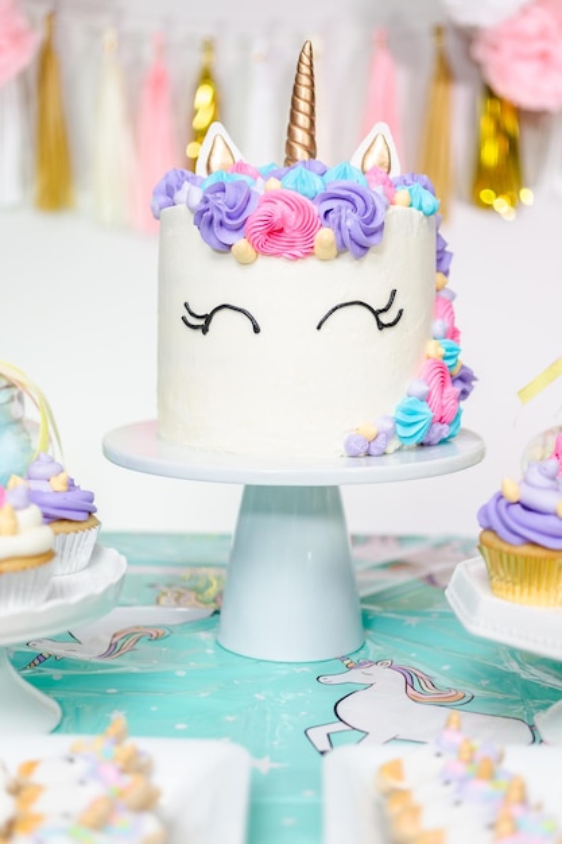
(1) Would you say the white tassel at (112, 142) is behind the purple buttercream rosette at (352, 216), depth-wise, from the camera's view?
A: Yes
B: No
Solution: A: Yes
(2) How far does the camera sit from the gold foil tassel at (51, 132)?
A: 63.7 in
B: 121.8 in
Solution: A: 63.7 in
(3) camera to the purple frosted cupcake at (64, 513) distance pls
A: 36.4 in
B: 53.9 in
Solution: A: 36.4 in
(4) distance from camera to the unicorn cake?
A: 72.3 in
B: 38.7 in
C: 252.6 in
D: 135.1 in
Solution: B: 38.7 in
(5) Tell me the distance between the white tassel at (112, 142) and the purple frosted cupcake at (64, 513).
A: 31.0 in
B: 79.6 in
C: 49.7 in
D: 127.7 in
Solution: A: 31.0 in
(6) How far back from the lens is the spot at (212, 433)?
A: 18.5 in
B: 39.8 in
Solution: B: 39.8 in
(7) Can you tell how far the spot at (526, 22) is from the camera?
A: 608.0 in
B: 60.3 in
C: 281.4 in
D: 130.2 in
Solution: B: 60.3 in
